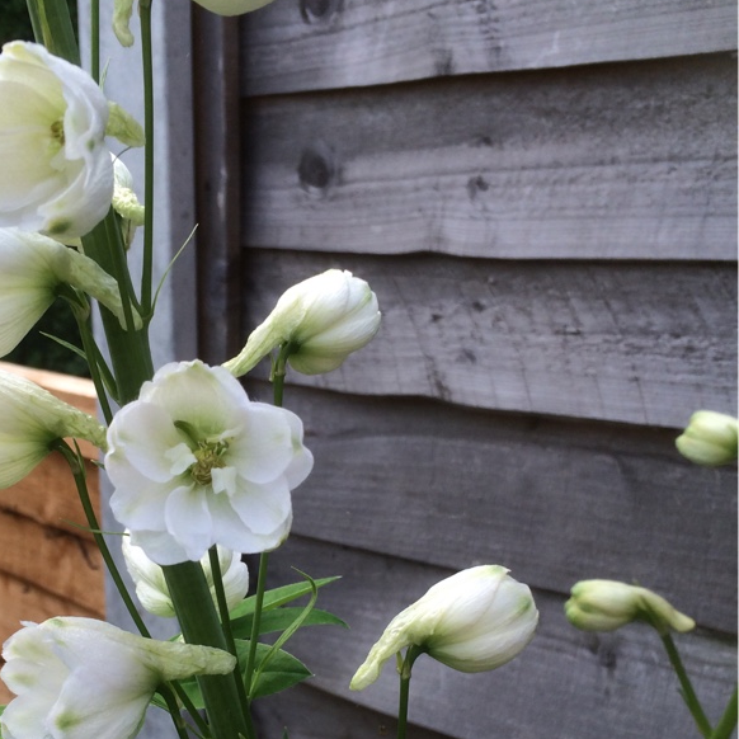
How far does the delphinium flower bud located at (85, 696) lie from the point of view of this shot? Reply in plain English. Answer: 26.7 cm, roughly.
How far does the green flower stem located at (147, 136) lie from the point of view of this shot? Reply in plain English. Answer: 27.2 cm, roughly.
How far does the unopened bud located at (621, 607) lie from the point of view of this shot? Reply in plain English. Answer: 34.1 cm, roughly.
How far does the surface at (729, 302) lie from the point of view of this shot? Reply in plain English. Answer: 46.8 cm, roughly.
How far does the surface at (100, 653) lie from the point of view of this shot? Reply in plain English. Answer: 27.0 cm, roughly.
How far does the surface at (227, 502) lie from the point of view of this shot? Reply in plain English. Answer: 26.8 cm, roughly.
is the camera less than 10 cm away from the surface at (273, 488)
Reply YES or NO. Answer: NO.
